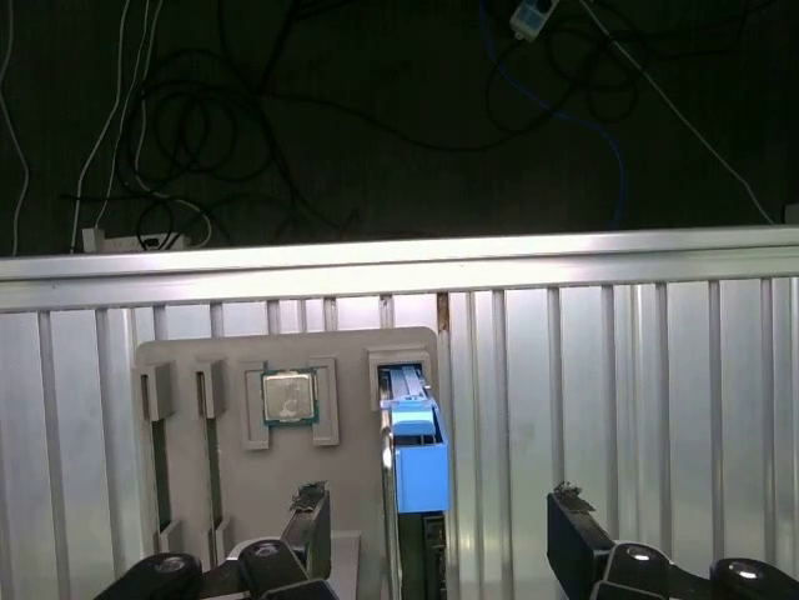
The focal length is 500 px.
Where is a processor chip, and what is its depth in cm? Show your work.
Pixel: (290, 390)
Edge pixels: (288, 371), (290, 423)
Apparent size = √((290 - 288)² + (423 - 371)²) = 52 px
Physical size ≈ 3.5 cm
Distance from the camera = focal length × physical size / apparent size = 500 × 3.5 / 52 = 33.7 cm
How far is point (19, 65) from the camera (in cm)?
114.9
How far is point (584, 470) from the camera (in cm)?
35.8
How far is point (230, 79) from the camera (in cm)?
115.0
